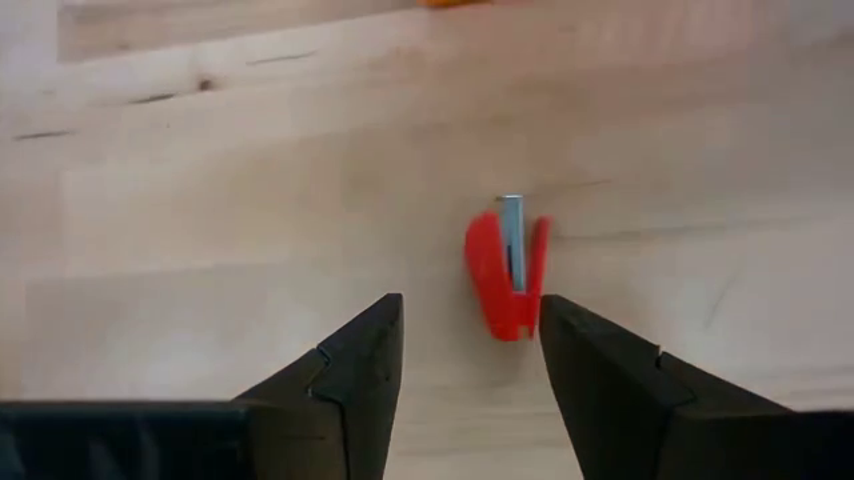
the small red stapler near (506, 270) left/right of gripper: Right
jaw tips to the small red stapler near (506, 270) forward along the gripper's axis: 3.2 centimeters
